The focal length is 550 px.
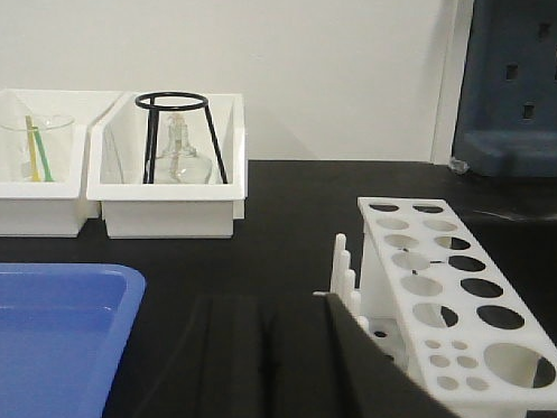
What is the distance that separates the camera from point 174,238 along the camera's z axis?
0.579 meters

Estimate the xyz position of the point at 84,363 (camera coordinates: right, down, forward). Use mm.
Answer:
(-137, 109, 395)

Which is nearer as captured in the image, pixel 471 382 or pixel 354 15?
pixel 471 382

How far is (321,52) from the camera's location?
2.552ft

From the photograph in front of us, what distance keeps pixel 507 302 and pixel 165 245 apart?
1.141 feet

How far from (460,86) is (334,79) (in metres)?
0.178

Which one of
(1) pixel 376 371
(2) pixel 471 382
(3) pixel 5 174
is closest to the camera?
(1) pixel 376 371

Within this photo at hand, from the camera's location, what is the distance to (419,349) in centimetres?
27.3

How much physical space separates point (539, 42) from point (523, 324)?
59.3cm

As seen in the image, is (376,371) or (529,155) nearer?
(376,371)

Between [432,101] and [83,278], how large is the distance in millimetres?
570

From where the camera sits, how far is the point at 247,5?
748 mm

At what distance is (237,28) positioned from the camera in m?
0.759

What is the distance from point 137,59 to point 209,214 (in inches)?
12.69

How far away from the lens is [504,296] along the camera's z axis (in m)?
0.316

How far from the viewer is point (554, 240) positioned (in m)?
0.628

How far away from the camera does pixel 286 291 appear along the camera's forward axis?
491mm

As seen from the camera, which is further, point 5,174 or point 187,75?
point 187,75

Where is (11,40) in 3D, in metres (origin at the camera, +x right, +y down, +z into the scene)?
(-0.365, -0.231, 0.751)

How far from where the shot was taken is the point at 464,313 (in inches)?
11.80

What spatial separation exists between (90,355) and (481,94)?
62.6cm

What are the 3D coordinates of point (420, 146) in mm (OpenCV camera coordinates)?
(215, -94, 840)

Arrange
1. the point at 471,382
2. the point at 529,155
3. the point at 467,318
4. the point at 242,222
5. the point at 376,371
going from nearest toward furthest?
the point at 376,371
the point at 471,382
the point at 467,318
the point at 242,222
the point at 529,155
